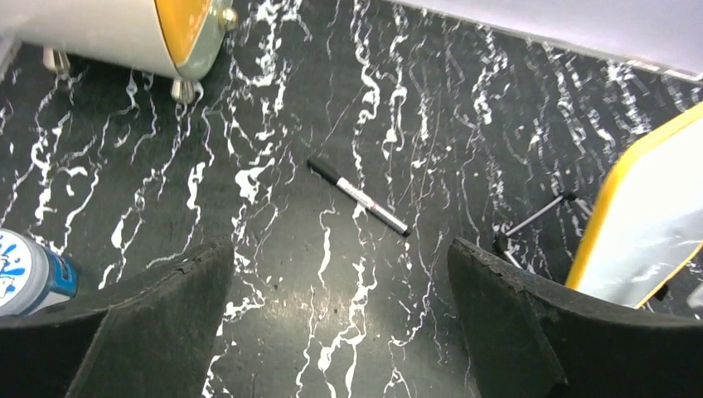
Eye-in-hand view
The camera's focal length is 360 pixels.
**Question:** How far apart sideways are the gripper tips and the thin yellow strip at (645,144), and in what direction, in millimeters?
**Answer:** 161 millimeters to the right.

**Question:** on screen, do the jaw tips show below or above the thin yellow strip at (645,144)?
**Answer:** The jaw tips appear below the thin yellow strip at (645,144) in the picture.

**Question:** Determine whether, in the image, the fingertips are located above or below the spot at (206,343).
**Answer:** In the image, the fingertips are above the spot at (206,343).

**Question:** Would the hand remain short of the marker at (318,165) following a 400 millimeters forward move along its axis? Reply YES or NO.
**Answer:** NO

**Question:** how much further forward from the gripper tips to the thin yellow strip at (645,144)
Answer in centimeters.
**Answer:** It's 6.1 centimeters.

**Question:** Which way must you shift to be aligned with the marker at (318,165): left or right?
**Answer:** Left!

